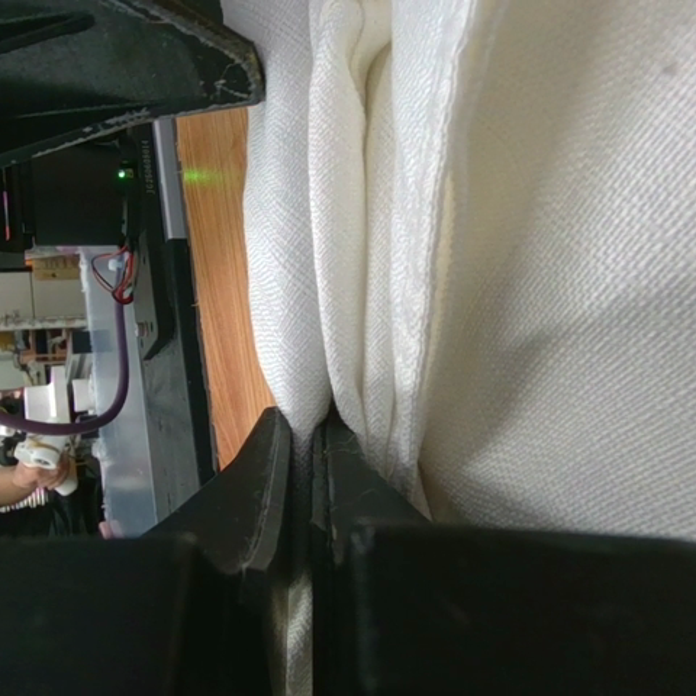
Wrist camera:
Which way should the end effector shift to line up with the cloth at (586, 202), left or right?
right
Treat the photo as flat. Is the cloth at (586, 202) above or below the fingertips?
above
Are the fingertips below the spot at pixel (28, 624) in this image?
no
